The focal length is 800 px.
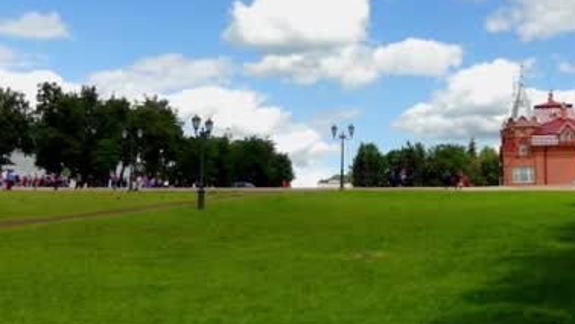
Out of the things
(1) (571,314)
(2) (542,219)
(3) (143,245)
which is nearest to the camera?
(1) (571,314)

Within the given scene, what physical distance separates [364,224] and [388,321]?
14.6 metres

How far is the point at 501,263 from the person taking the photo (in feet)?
45.1

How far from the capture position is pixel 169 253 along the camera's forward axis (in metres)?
17.3

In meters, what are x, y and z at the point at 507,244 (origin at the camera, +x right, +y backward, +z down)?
(4.71, -16.90, 1.77)

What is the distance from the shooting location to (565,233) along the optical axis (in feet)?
63.4

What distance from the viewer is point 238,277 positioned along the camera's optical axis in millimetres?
13254

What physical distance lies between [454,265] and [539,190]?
39974 mm

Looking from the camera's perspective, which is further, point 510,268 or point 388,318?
point 510,268

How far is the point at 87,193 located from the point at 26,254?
31.2 metres

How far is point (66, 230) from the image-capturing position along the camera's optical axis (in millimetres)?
23110

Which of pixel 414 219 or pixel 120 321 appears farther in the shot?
pixel 414 219

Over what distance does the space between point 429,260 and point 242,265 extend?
11.3 ft

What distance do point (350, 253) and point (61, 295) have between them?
6.37 meters

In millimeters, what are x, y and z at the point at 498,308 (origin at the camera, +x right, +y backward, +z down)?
(2597, -9746, 1801)

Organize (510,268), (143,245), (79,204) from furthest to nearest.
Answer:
(79,204), (143,245), (510,268)

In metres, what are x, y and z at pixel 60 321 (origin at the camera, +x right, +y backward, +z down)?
(-2.75, -9.95, 1.93)

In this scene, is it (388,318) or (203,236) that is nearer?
(388,318)

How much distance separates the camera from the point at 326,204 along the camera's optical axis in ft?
114

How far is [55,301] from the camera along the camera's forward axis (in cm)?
1136

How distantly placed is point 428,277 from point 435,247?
14.3 ft

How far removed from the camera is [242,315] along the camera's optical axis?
9929 mm

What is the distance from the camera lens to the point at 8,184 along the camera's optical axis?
6374 cm
